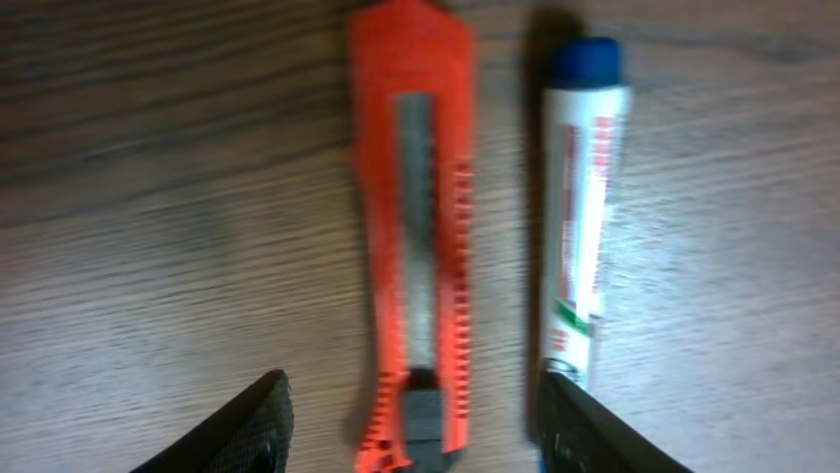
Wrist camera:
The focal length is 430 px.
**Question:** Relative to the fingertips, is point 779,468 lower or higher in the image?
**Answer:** Point 779,468 is lower in the image.

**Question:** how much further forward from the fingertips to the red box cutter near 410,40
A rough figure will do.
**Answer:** About 0.02m along the axis.

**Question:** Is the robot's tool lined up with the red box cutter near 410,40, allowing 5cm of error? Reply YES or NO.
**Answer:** NO

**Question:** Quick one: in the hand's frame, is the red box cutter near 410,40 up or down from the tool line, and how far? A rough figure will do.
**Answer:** Move 0.07m up.

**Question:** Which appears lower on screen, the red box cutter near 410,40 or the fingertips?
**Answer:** The fingertips are lower in the image.

